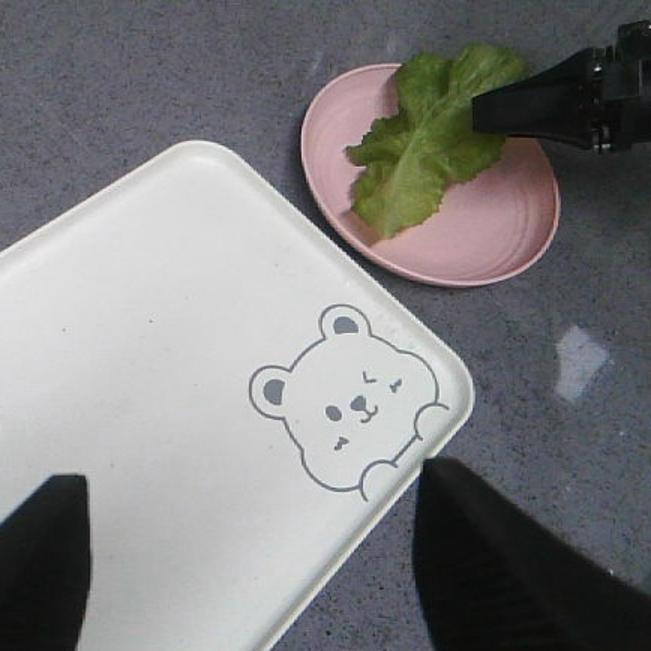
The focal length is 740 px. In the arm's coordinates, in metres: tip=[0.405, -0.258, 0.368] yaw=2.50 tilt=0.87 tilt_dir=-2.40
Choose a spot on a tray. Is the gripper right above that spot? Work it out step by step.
Tray: at (177, 345)
Going straight down, the gripper lands at: (110, 644)
Offset right in the picture ≈ 0.026 m
Offset up in the picture ≈ 0.169 m
Picture right, in the arm's axes = (cos(yaw), sin(yaw)) = (cos(2.50), sin(2.50)) = (-0.801, 0.598)
Picture up, in the arm's axes = (-sin(yaw), cos(yaw)) = (-0.598, -0.801)
Move = offset right · picture right + offset up · picture up = 0.026 · (-0.801, 0.598) + 0.169 · (-0.598, -0.801) = (-0.122, -0.120) m
Target = tip + move = (0.405, -0.258) + (-0.122, -0.120) = (0.283, -0.378) m
Length of the move = √((-0.122)² + (-0.120)²) = 0.171 m
Lined up (within 0.02 m)? 0.171 ≥ 0.02, so no
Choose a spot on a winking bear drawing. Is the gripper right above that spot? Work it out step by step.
Winking bear drawing: at (353, 398)
Going straight down, the gripper lands at: (110, 644)
Offset right in the picture ≈ 0.137 m
Offset up in the picture ≈ 0.144 m
Picture right, in the arm's axes = (cos(yaw), sin(yaw)) = (cos(2.50), sin(2.50)) = (-0.801, 0.598)
Picture up, in the arm's axes = (-sin(yaw), cos(yaw)) = (-0.598, -0.801)
Move = offset right · picture right + offset up · picture up = 0.137 · (-0.801, 0.598) + 0.144 · (-0.598, -0.801) = (-0.196, -0.033) m
Target = tip + move = (0.405, -0.258) + (-0.196, -0.033) = (0.209, -0.291) m
Length of the move = √((-0.196)² + (-0.033)²) = 0.199 m
Lined up (within 0.02 m)? 0.199 ≥ 0.02, so no
